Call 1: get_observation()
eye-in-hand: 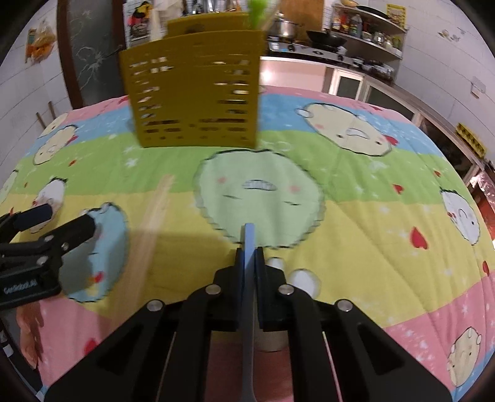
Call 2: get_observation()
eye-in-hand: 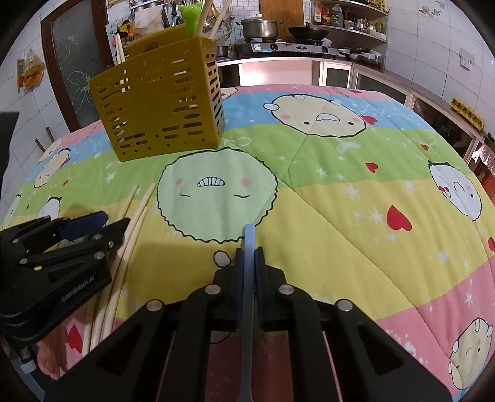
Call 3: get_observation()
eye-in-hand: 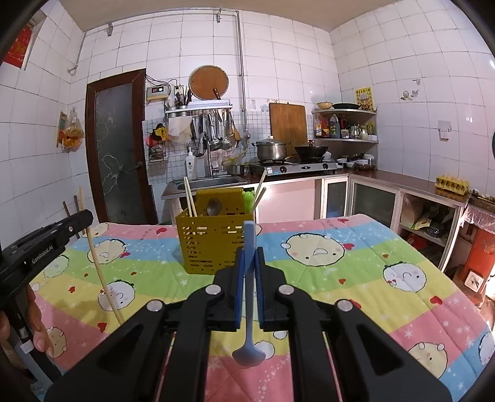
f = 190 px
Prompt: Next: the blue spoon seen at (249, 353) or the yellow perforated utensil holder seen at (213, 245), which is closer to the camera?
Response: the blue spoon

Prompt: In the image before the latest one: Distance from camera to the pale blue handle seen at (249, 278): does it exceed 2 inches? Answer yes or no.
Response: yes

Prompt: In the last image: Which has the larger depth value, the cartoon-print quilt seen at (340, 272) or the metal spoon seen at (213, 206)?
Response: the metal spoon

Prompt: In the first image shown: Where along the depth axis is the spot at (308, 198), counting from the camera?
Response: roughly 6.3 inches

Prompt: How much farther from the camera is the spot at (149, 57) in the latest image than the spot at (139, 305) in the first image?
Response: 44.1 inches

